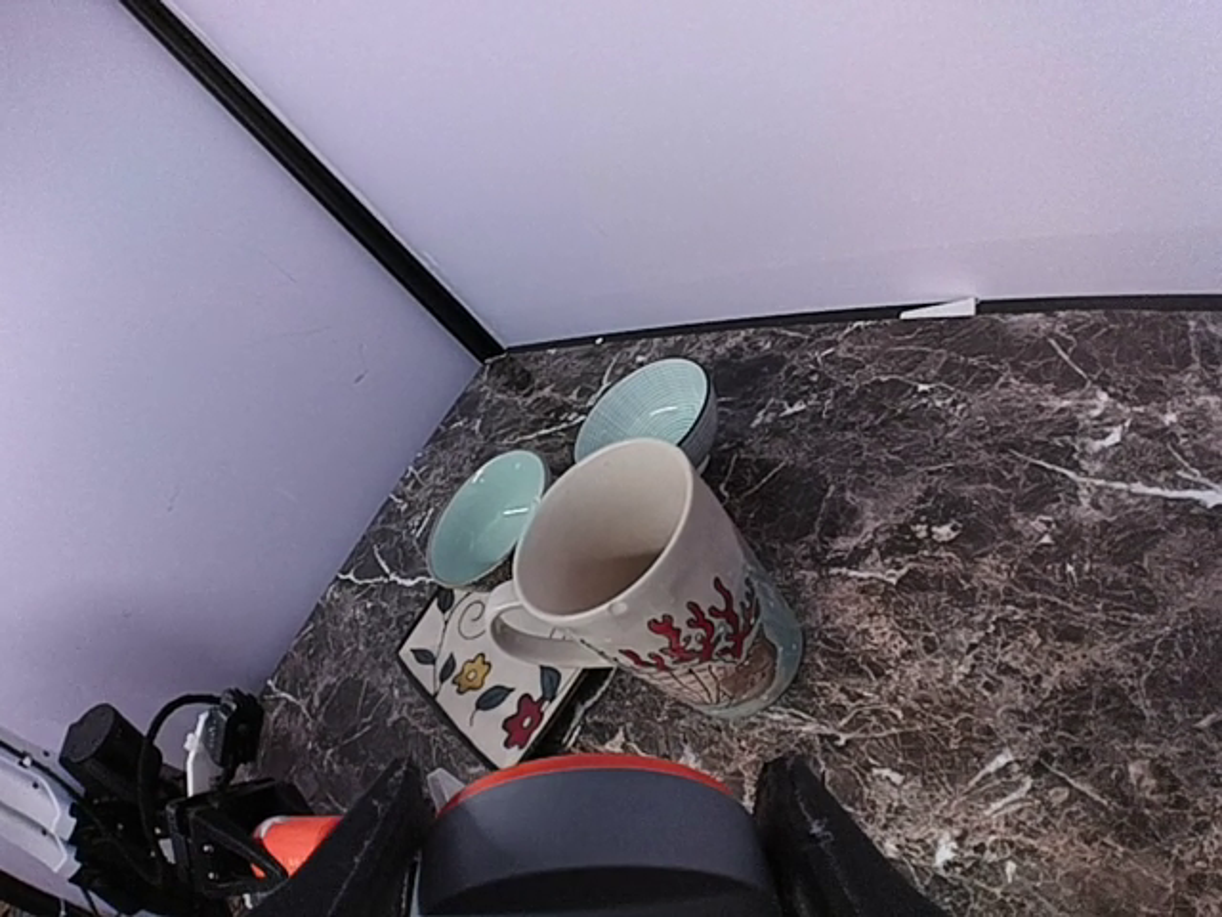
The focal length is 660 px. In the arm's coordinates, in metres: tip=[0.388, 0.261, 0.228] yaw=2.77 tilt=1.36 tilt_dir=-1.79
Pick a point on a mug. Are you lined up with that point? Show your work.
Mug: pixel (694, 581)
Going straight down, the gripper lands at: (595, 792)
Error right in the picture ≈ -0.026 m (measured parallel to the ground, though from here the point appears right of the landing spot)
Error up in the picture ≈ 0.121 m
Picture right, in the arm's axes = (cos(yaw), sin(yaw)) = (cos(2.77), sin(2.77)) = (-0.932, 0.363)
Picture up, in the arm's axes = (-sin(yaw), cos(yaw)) = (-0.363, -0.932)
Move = error right * picture right + error up * picture up = -0.026 * (-0.932, 0.363) + 0.121 * (-0.363, -0.932) = (-0.020, -0.122) m
Goal = tip + move = (0.388, 0.261) + (-0.020, -0.122) = (0.368, 0.139) m
Distance to move = sqrt((-0.020)^2 + (-0.122)^2) = 0.124 m
Lined up (within 0.02 m)? 0.124 >= 0.02, so no
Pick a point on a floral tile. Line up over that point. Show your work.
Floral tile: pixel (499, 698)
Going straight down, the gripper lands at: (595, 792)
Error right in the picture ≈ -0.232 m
Error up in the picture ≈ 0.182 m
Picture right, in the arm's axes = (cos(yaw), sin(yaw)) = (cos(2.77), sin(2.77)) = (-0.932, 0.363)
Picture up, in the arm's axes = (-sin(yaw), cos(yaw)) = (-0.363, -0.932)
Move = error right * picture right + error up * picture up = -0.232 * (-0.932, 0.363) + 0.182 * (-0.363, -0.932) = (0.150, -0.254) m
Goal = tip + move = (0.388, 0.261) + (0.150, -0.254) = (0.538, 0.007) m
Distance to move = sqrt(0.150^2 + (-0.254)^2) = 0.295 m
Lined up before the move (within 0.02 m)? 0.295 >= 0.02, so no
